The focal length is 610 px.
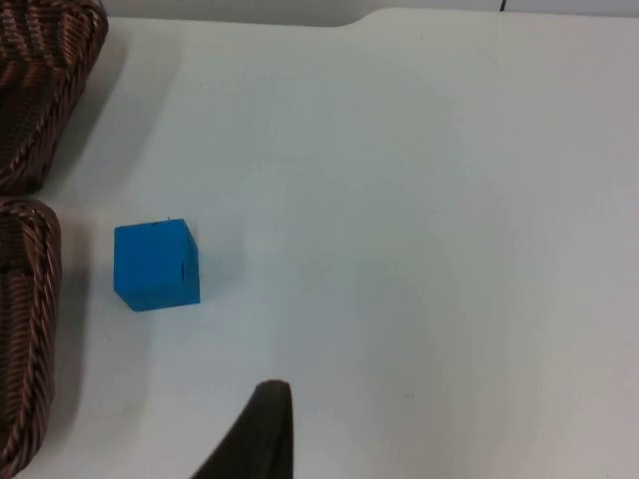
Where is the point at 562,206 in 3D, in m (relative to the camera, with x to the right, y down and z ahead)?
(0.194, -0.041, 0.486)

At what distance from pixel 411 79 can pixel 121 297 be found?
31.5cm

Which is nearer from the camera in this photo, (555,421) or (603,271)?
(555,421)

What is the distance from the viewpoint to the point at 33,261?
1.469 feet

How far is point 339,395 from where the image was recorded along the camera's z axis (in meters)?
0.43

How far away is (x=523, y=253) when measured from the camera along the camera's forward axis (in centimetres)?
46.9

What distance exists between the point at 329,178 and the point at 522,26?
0.24 meters

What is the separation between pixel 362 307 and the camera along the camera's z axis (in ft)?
1.50

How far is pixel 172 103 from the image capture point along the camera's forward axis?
0.55m

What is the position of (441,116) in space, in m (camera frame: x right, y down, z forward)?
(0.107, -0.123, 0.530)

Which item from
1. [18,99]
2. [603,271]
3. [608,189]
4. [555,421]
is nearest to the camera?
[555,421]

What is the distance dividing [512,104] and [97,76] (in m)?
0.38

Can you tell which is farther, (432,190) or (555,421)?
(432,190)

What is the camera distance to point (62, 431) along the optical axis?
42.7 cm

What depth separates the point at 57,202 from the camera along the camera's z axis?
0.51 m

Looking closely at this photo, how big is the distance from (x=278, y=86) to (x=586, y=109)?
10.58 inches

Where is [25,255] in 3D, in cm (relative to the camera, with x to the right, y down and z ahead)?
(-22.0, -0.1, 46.1)

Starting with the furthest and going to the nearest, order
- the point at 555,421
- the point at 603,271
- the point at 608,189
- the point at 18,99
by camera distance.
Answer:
the point at 18,99 > the point at 608,189 > the point at 603,271 > the point at 555,421

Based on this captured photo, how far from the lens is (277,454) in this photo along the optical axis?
8.6 centimetres

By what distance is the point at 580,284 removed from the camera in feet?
1.50

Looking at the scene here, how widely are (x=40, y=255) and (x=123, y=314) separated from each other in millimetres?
78

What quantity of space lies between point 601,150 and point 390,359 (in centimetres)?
25.3
